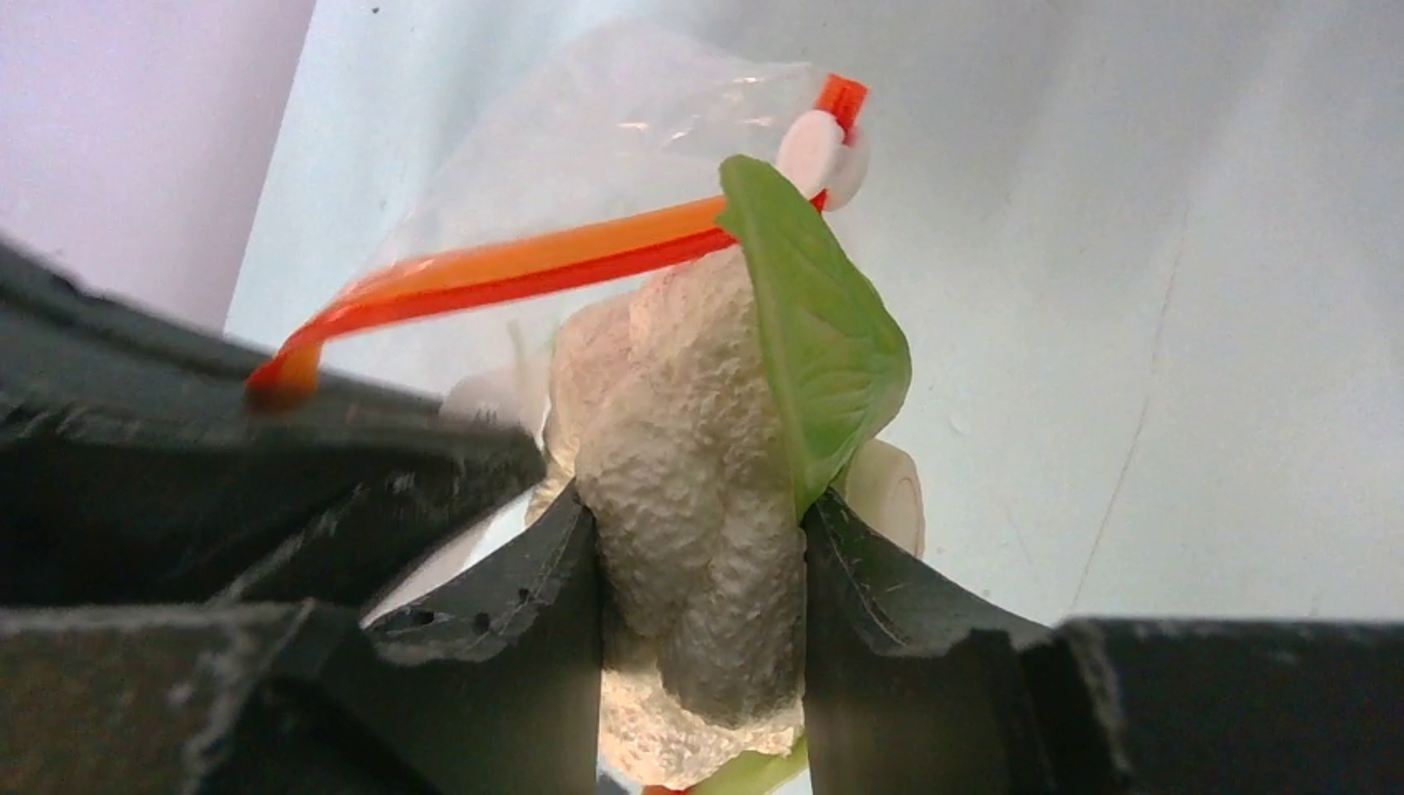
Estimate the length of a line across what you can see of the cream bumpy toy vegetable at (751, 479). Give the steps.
Physical size ≈ 6.5 cm
Opposite edges: (547, 447), (881, 501)
Size in the image = √((881 - 547)² + (501 - 447)²) = 338 px
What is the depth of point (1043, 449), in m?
0.286
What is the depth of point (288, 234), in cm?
57.9
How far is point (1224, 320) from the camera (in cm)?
25.8
